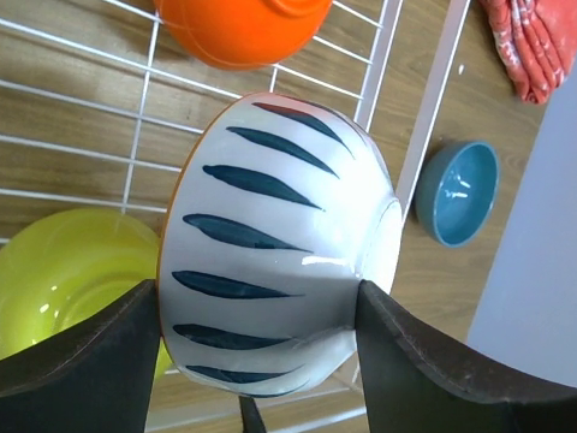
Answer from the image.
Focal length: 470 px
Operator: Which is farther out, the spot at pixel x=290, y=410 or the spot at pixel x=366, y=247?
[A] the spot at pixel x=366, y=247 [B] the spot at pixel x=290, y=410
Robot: B
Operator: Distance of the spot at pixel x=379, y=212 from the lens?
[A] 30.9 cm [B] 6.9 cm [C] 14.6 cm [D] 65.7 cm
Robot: C
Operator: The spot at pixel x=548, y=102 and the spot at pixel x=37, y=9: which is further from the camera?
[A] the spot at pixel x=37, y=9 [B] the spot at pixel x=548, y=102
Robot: B
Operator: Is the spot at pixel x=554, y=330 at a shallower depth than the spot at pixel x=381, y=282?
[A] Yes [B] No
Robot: B
